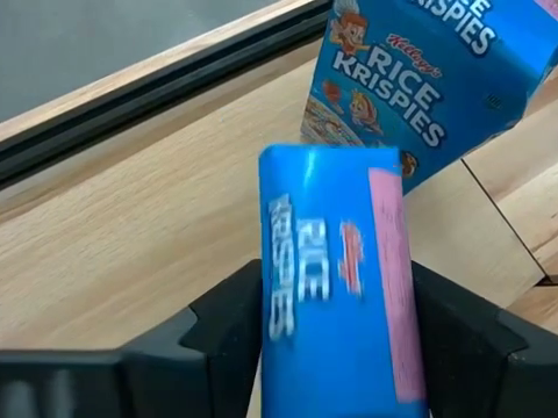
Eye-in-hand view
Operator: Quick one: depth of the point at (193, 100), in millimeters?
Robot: around 266 millimeters
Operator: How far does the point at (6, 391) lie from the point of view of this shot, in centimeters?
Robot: around 3.7 centimeters
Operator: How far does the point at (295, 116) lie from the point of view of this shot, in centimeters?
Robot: around 23.6 centimeters
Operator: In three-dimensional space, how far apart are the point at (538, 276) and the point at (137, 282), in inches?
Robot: around 9.3 inches
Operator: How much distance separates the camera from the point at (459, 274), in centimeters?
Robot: around 22.0 centimeters
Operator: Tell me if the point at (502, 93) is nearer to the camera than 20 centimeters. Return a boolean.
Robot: true
